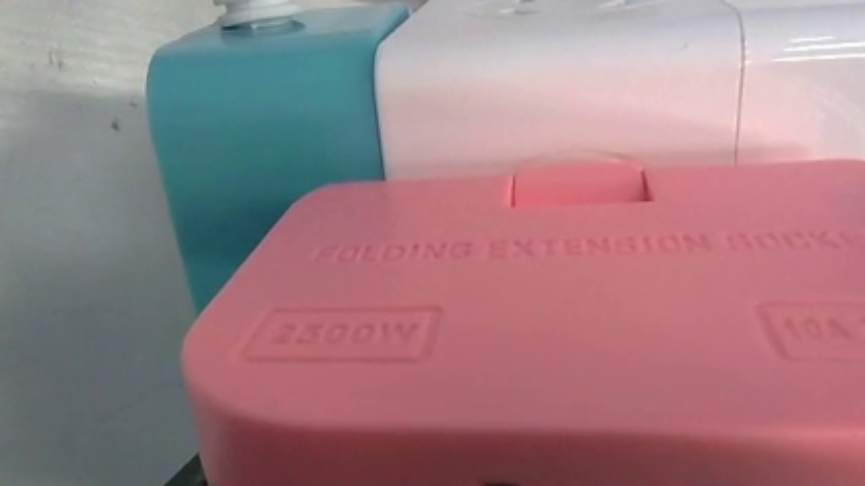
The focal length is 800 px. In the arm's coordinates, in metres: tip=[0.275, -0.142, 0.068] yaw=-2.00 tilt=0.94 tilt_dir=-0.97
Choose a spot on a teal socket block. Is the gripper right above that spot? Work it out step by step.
Teal socket block: at (263, 116)
Where the gripper would land: (214, 390)
Gap right in the picture ≈ -0.030 m (measured parallel to the ground, though from here the point appears right of the landing spot)
Gap up in the picture ≈ 0.052 m
Picture right, in the arm's axes = (cos(yaw), sin(yaw)) = (cos(-2.00), sin(-2.00)) = (-0.416, -0.909)
Picture up, in the arm's axes = (-sin(yaw), cos(yaw)) = (0.909, -0.416)
Move = gap right · picture right + gap up · picture up = -0.030 · (-0.416, -0.909) + 0.052 · (0.909, -0.416) = (0.060, 0.006) m
New position = tip + move = (0.275, -0.142) + (0.060, 0.006) = (0.335, -0.136) m
Length of the move = √(0.060² + 0.006²) = 0.060 m
Lined up (within 0.02 m)? 0.060 ≥ 0.02, so no
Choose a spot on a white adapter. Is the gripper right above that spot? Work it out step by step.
White adapter: at (741, 66)
Where the gripper would land: (214, 390)
Gap right in the picture ≈ 0.009 m
Gap up in the picture ≈ 0.057 m
Picture right, in the arm's axes = (cos(yaw), sin(yaw)) = (cos(-2.00), sin(-2.00)) = (-0.416, -0.909)
Picture up, in the arm's axes = (-sin(yaw), cos(yaw)) = (0.909, -0.416)
Move = gap right · picture right + gap up · picture up = 0.009 · (-0.416, -0.909) + 0.057 · (0.909, -0.416) = (0.048, -0.032) m
New position = tip + move = (0.275, -0.142) + (0.048, -0.032) = (0.323, -0.174) m
Length of the move = √(0.048² + (-0.032)²) = 0.058 m
Lined up (within 0.02 m)? 0.058 ≥ 0.02, so no
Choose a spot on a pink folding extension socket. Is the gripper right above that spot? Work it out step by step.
Pink folding extension socket: at (607, 391)
Where the gripper would land: (214, 390)
Gap right in the picture ≈ -0.031 m (measured parallel to the ground, though from here the point appears right of the landing spot)
Gap up in the picture ≈ 0.024 m
Picture right, in the arm's axes = (cos(yaw), sin(yaw)) = (cos(-2.00), sin(-2.00)) = (-0.416, -0.909)
Picture up, in the arm's axes = (-sin(yaw), cos(yaw)) = (0.909, -0.416)
Move = gap right · picture right + gap up · picture up = -0.031 · (-0.416, -0.909) + 0.024 · (0.909, -0.416) = (0.035, 0.018) m
New position = tip + move = (0.275, -0.142) + (0.035, 0.018) = (0.310, -0.124) m
Length of the move = √(0.035² + 0.018²) = 0.039 m
Lined up (within 0.02 m)? 0.039 ≥ 0.02, so no
